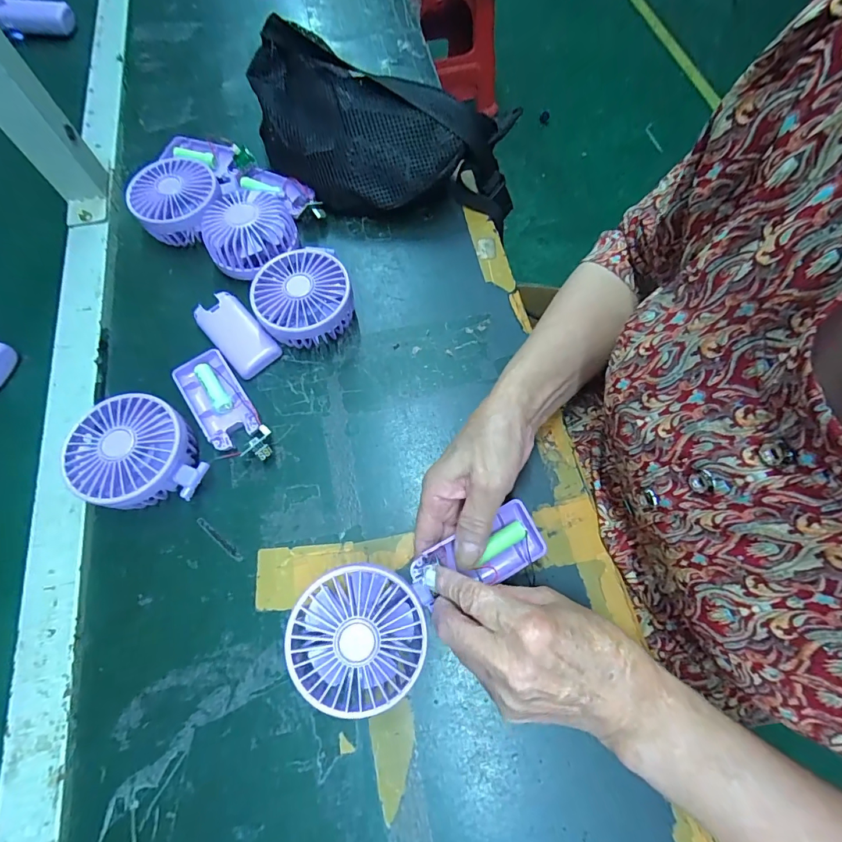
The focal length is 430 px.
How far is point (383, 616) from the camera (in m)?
0.269
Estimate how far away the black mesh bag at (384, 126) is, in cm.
43.6
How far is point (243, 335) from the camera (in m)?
0.387
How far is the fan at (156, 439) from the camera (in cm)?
34.2
